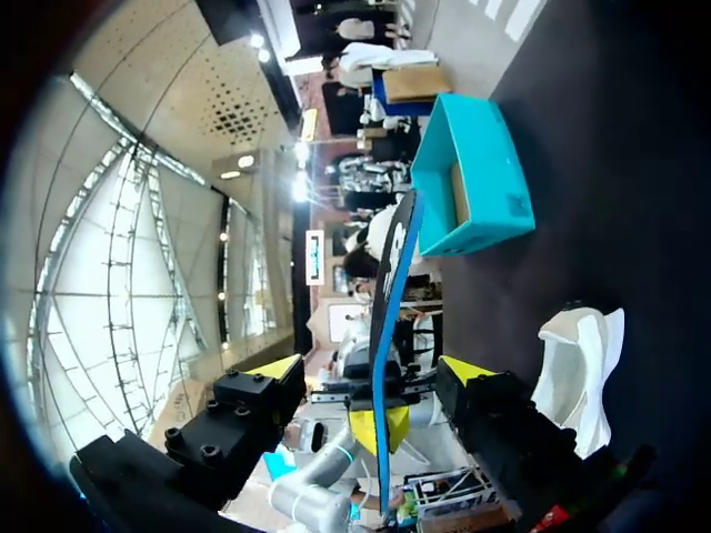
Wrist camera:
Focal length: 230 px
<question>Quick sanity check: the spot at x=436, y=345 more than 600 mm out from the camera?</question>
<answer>Yes.</answer>
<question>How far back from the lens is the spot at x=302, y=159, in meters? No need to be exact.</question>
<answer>I'd say 5.72 m.</answer>
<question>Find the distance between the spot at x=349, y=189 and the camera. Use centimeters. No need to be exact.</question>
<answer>Around 471 cm.</answer>
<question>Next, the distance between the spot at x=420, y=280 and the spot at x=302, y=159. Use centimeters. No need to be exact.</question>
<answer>Around 498 cm, point to point.</answer>
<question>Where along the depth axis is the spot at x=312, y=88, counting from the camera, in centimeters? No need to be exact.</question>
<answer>Depth: 477 cm.</answer>
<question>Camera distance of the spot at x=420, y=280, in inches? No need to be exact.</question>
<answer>Approximately 113 in.</answer>
